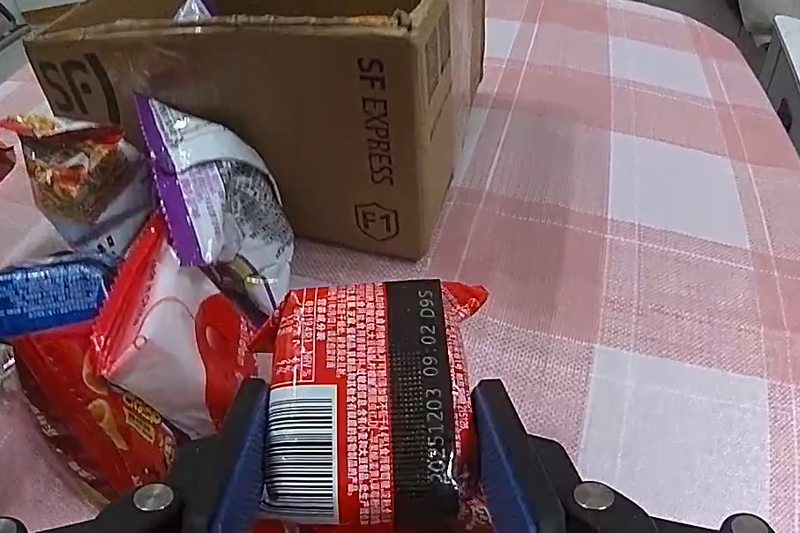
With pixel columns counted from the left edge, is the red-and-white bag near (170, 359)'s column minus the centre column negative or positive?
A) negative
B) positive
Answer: A
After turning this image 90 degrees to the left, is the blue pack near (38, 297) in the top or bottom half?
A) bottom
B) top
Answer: A
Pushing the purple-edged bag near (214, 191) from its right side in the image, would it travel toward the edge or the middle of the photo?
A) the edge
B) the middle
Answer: A
